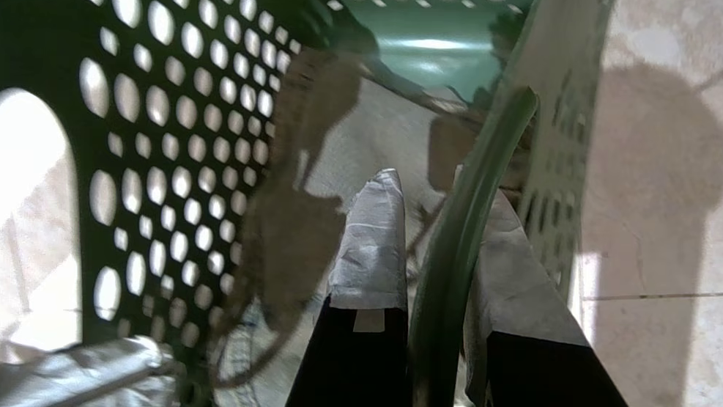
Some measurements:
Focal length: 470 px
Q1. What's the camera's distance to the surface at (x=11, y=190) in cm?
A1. Roughly 59.8 centimetres.

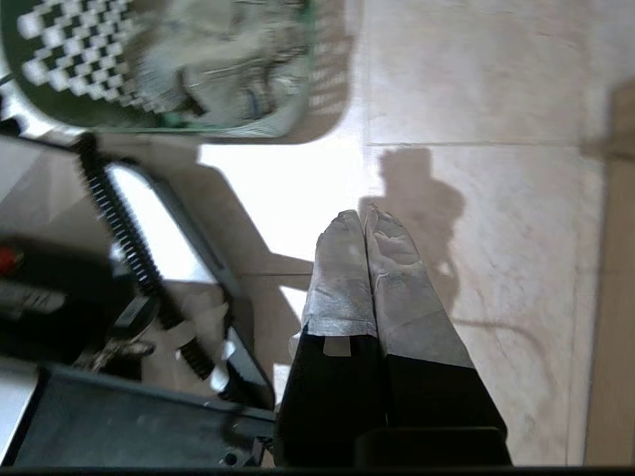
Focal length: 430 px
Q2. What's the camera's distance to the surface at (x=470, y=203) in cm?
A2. Roughly 64.6 centimetres.

